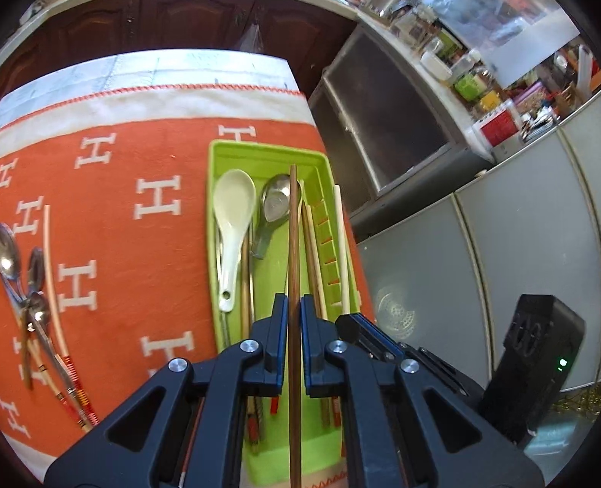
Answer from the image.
Between the point at (180, 140) and the point at (217, 42), the one that lies farther from the camera is the point at (217, 42).
The depth at the point at (286, 411) is 18cm.
The photo places the point at (183, 176) at a depth of 21cm.
Between the point at (216, 48) and the point at (145, 357), the one lying at greater depth is the point at (216, 48).
The point at (253, 236) lies at roughly 22cm from the camera.
